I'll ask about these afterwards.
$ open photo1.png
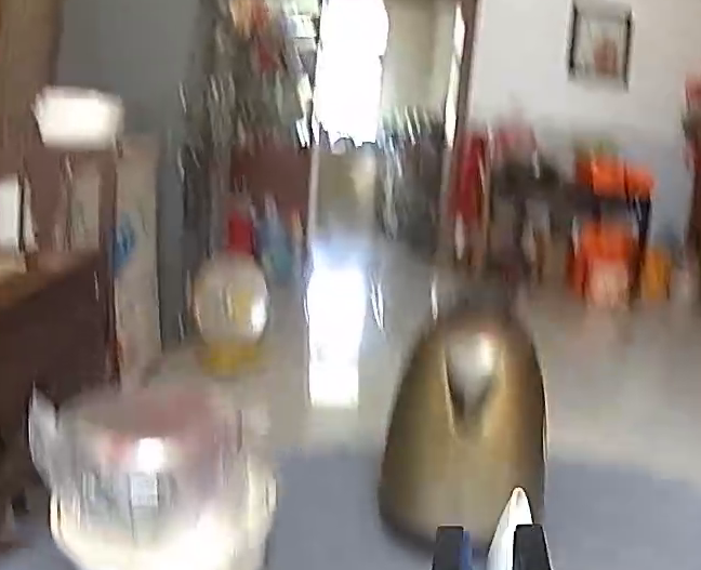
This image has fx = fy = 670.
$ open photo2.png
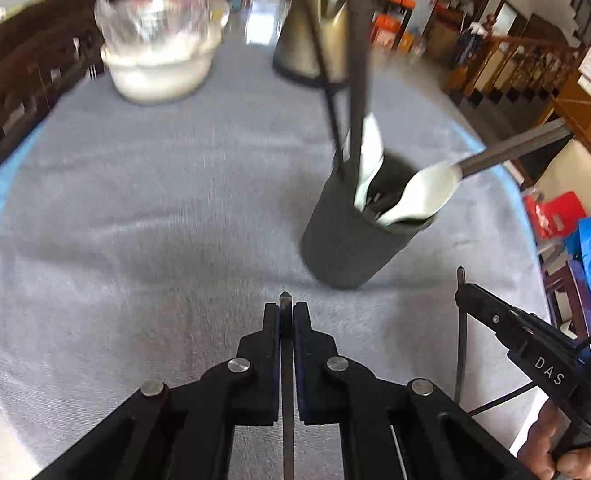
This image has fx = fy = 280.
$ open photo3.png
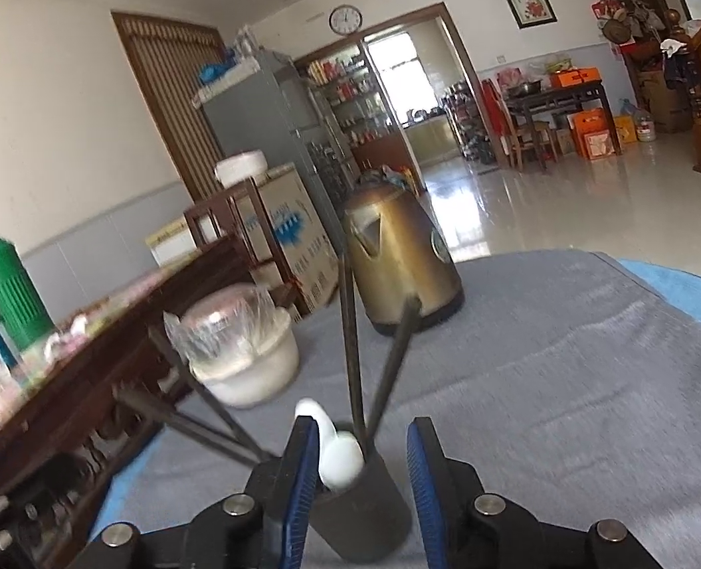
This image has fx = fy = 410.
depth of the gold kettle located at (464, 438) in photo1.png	0.51m
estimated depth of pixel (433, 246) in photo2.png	0.29m
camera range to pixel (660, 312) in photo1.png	3.91m
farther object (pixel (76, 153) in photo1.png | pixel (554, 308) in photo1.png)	Pixel (554, 308) in photo1.png
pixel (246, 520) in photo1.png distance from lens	0.45m
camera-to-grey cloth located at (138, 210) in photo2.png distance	0.23m
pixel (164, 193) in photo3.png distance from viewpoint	2.26m
